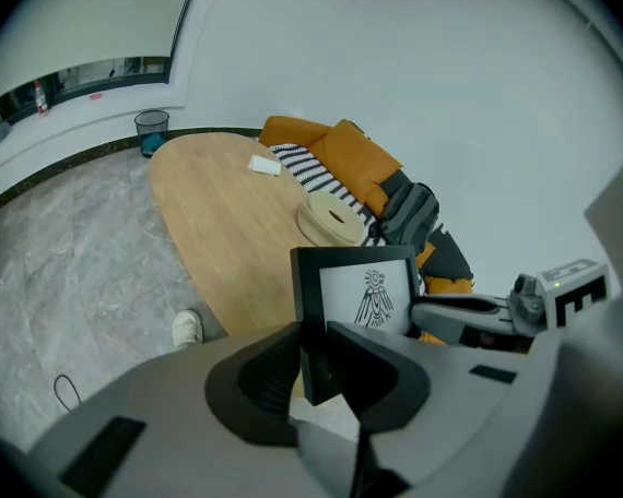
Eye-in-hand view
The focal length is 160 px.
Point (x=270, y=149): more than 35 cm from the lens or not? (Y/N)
Y
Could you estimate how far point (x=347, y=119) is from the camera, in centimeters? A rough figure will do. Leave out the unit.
103
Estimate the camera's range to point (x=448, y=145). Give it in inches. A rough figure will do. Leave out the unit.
29
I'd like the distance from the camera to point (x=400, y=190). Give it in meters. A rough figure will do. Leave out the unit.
0.91
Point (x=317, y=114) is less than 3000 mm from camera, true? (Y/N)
Y
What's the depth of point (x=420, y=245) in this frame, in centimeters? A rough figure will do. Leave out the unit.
86
